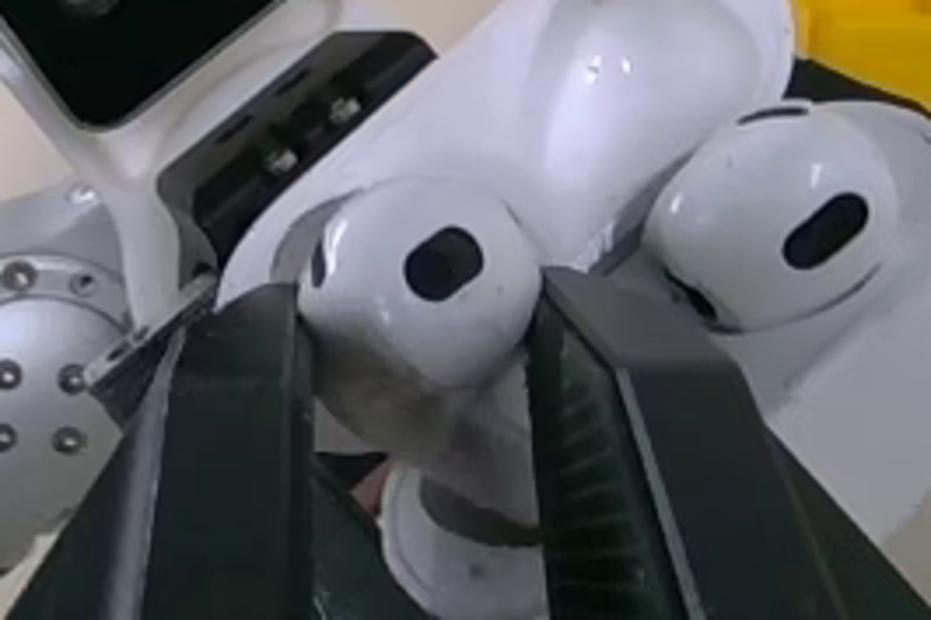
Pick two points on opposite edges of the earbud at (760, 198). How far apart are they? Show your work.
Real size ≈ 2.0 cm
Endpoints: (709, 140), (845, 295)
Size in the image = √((845 - 709)² + (295 - 140)²) = 206 px
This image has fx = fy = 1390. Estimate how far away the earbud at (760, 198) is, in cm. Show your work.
Depth = focal length · real size / size in the image = 1390 · 2.0 / 206 = 13.5 cm
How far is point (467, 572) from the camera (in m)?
0.136
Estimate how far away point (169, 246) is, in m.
0.198
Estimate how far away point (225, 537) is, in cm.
6.8
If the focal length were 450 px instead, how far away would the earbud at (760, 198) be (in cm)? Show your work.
Depth = focal length · real size / size in the image = 450 · 2.0 / 206 = 4.4 cm
